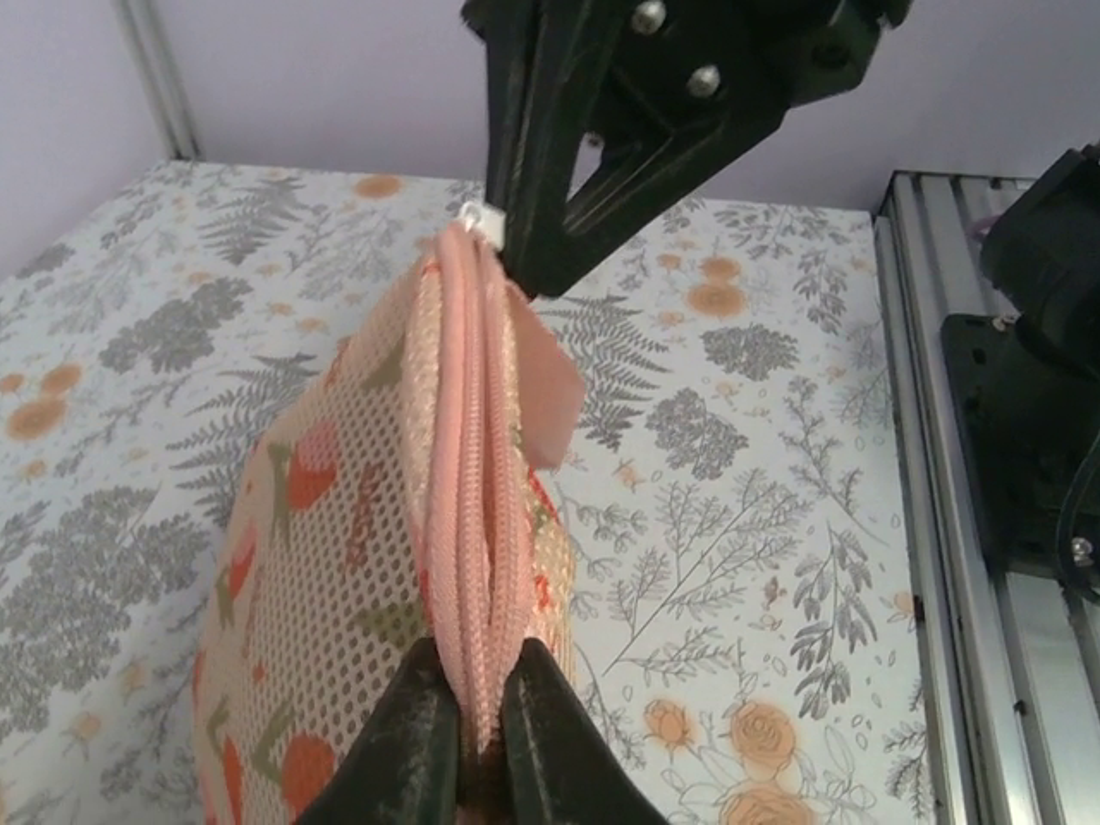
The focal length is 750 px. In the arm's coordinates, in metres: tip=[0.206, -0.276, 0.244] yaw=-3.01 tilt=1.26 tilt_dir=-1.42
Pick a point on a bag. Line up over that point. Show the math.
Bag: pixel (463, 549)
Going straight down, the gripper lands at: (478, 679)
Error right in the picture: about 0.000 m
Error up in the picture: about 0.005 m
Picture right, in the arm's axes = (cos(yaw), sin(yaw)) = (cos(-3.01), sin(-3.01)) = (-0.991, -0.131)
Picture up, in the arm's axes = (-sin(yaw), cos(yaw)) = (0.131, -0.991)
Move = error right * picture right + error up * picture up = 0.000 * (-0.991, -0.131) + 0.005 * (0.131, -0.991) = (0.001, -0.005) m
Target = tip + move = (0.206, -0.276) + (0.001, -0.005) = (0.207, -0.281) m
Distance to move = sqrt(0.001^2 + (-0.005)^2) = 0.005 m
Lined up to begin with (within 0.02 m)? 0.005 < 0.02, so yes
